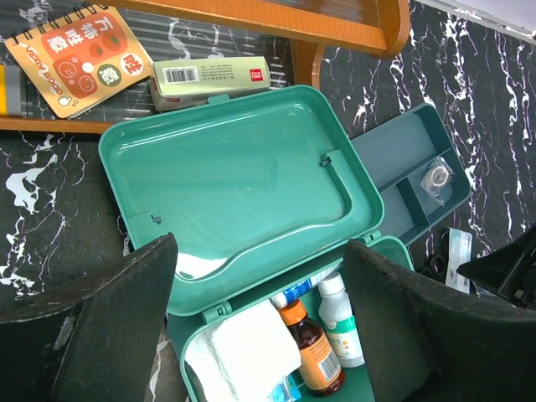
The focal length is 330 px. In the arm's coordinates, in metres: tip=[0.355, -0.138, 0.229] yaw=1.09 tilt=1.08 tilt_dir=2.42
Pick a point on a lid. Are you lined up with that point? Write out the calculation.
Lid: at (260, 184)
Spot straight below the gripper: (198, 249)
Error right in the picture: about 0.055 m
Error up in the picture: about 0.058 m
Picture right, in the arm's axes = (cos(yaw), sin(yaw)) = (cos(1.09), sin(1.09)) = (0.462, 0.887)
Picture up, in the arm's axes = (-sin(yaw), cos(yaw)) = (-0.887, 0.462)
Move = error right * picture right + error up * picture up = 0.055 * (0.462, 0.887) + 0.058 * (-0.887, 0.462) = (-0.026, 0.076) m
Target = tip + move = (0.355, -0.138) + (-0.026, 0.076) = (0.329, -0.062) m
Length of the move = sqrt((-0.026)^2 + 0.076^2) = 0.080 m
Lined up (within 0.02 m)? 0.080 >= 0.02, so no
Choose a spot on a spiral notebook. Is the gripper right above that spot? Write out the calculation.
Spiral notebook: at (80, 58)
Spot straight below the gripper: (198, 249)
Error right in the picture: about -0.104 m
Error up in the picture: about 0.180 m
Picture right, in the arm's axes = (cos(yaw), sin(yaw)) = (cos(1.09), sin(1.09)) = (0.462, 0.887)
Picture up, in the arm's axes = (-sin(yaw), cos(yaw)) = (-0.887, 0.462)
Move = error right * picture right + error up * picture up = -0.104 * (0.462, 0.887) + 0.180 * (-0.887, 0.462) = (-0.208, -0.009) m
Target = tip + move = (0.355, -0.138) + (-0.208, -0.009) = (0.147, -0.147) m
Length of the move = sqrt((-0.208)^2 + (-0.009)^2) = 0.208 m
Lined up (within 0.02 m)? 0.208 >= 0.02, so no
